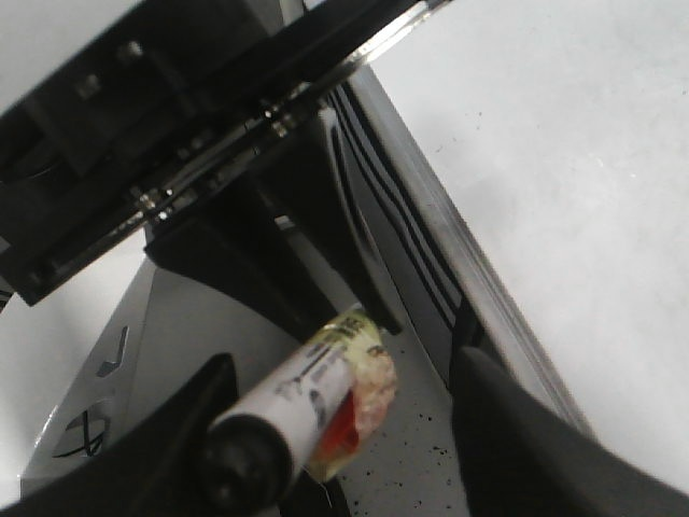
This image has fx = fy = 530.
does the point at (x=461, y=44) exceed 0.2 m in distance from the camera
Yes or no? Answer: Yes.
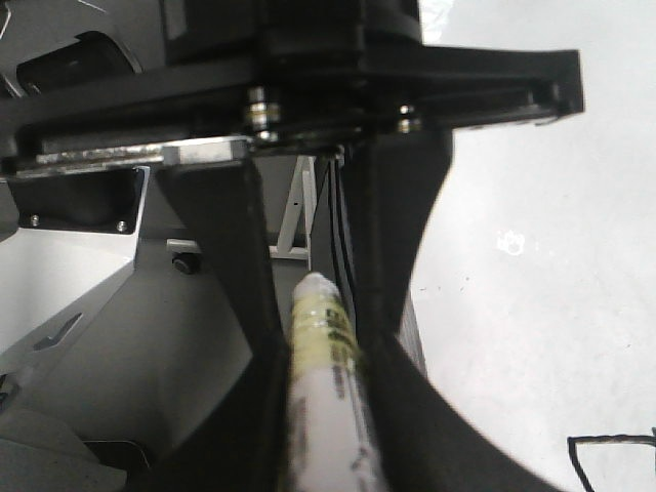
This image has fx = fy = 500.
does the point at (x=42, y=151) exceed 0.09 m in distance from the camera
Yes or no? Answer: Yes.
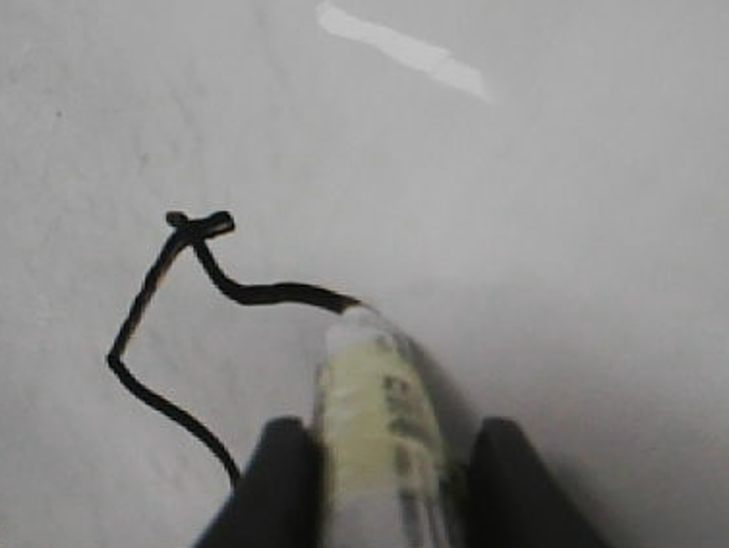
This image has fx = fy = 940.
does the point at (x=217, y=26) exceed 0.1 m in distance from the camera
Yes or no? Answer: Yes.
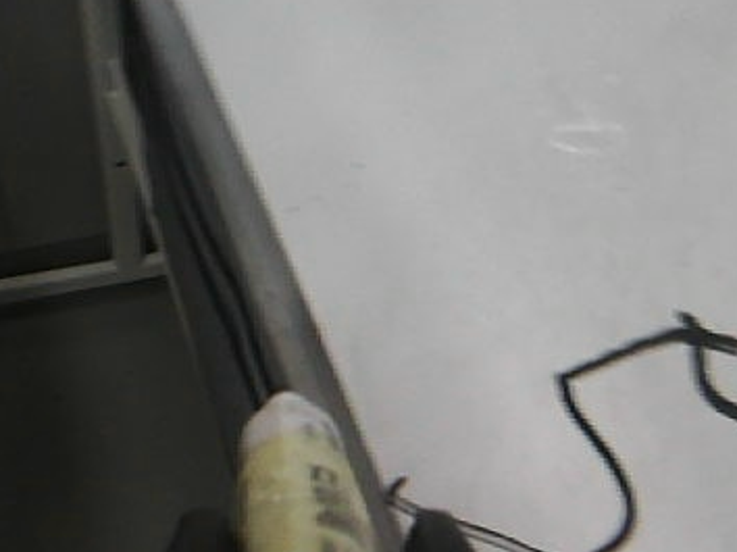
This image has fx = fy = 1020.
does the point at (x=57, y=453) exceed 0.6 m in distance from the camera
Yes or no? Answer: Yes.
